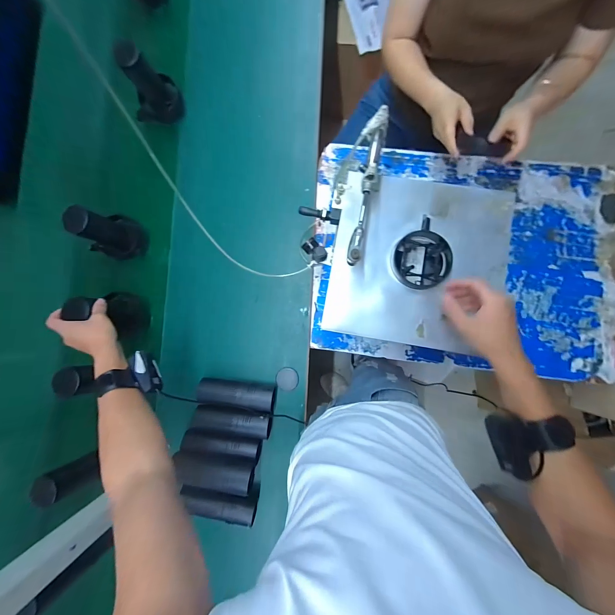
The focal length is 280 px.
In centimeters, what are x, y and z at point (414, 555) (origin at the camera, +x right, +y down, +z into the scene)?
(8.4, 19.3, 21.8)

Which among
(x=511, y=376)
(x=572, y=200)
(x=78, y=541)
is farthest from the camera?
(x=572, y=200)

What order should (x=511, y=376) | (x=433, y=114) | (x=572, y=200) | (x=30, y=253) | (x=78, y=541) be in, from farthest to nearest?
(x=30, y=253)
(x=572, y=200)
(x=433, y=114)
(x=78, y=541)
(x=511, y=376)

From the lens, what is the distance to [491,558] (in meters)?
0.21

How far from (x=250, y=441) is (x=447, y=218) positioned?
58.1 centimetres

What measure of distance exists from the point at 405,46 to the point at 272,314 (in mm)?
651

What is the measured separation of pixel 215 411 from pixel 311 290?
0.34m

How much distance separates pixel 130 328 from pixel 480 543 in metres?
0.78

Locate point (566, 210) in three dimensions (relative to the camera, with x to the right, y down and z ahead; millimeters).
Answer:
(602, -224, 650)

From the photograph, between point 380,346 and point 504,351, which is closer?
point 504,351

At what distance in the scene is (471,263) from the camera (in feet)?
1.63

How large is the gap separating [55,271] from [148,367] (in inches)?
33.21

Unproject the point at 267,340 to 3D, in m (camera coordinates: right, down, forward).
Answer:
(-0.096, 0.079, 0.676)

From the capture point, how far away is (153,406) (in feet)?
2.09

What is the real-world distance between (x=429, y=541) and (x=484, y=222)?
485mm

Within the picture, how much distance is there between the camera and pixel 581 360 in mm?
617

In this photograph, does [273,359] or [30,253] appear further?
[30,253]

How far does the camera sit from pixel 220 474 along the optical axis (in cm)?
57.3

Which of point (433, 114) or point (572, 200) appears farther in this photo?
point (572, 200)

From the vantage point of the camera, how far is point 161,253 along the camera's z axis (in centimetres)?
72.4

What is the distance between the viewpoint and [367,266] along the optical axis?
20.26 inches

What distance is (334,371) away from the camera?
4.381ft

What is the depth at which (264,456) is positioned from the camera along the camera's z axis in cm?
63.1
